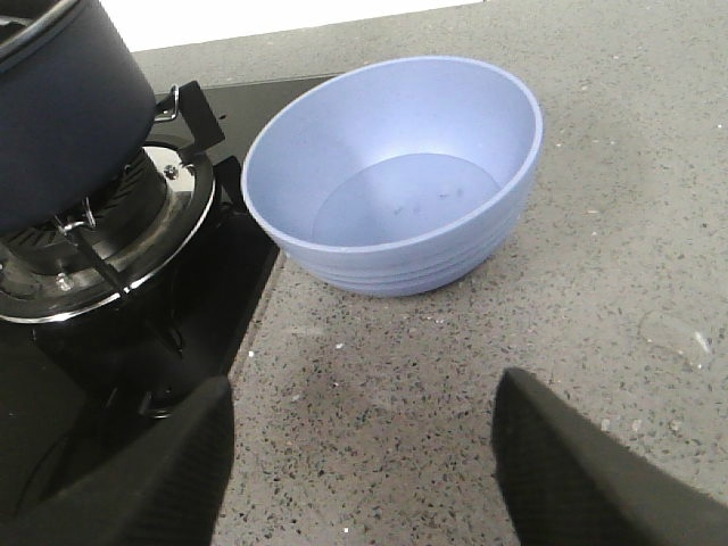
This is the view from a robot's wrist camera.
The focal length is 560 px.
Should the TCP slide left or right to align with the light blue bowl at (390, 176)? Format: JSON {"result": "right"}
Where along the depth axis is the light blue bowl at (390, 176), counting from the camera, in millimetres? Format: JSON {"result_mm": 347}
